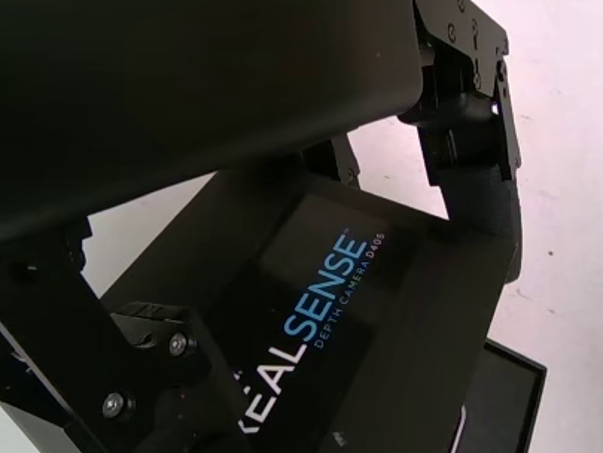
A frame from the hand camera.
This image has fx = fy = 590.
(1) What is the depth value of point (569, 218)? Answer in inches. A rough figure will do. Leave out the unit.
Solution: 12
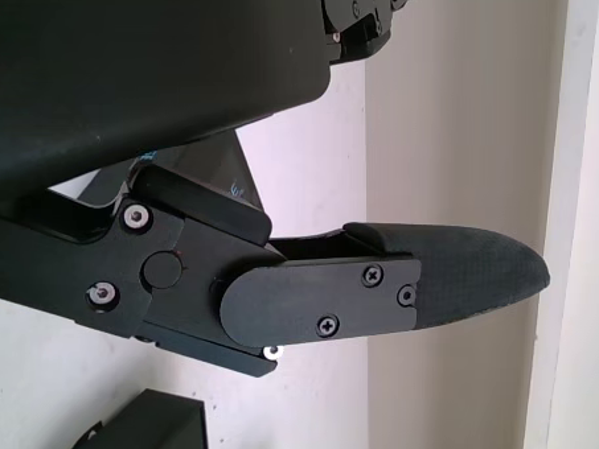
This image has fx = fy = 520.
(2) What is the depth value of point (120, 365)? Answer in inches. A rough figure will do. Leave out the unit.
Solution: 10
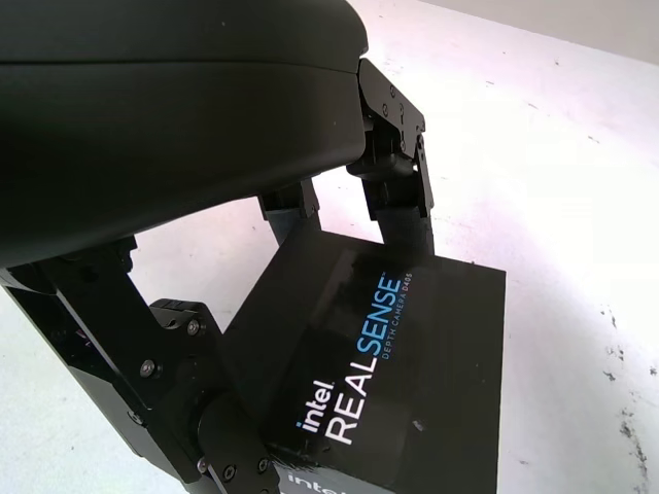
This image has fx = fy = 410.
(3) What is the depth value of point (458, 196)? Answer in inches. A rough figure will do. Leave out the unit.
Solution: 13
